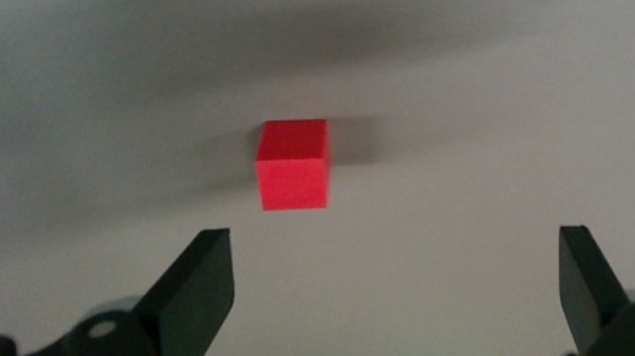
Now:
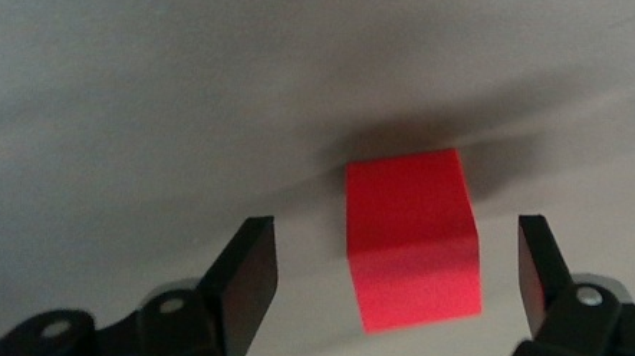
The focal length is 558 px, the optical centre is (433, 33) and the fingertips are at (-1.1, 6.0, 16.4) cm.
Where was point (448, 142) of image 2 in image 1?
[323, 115]
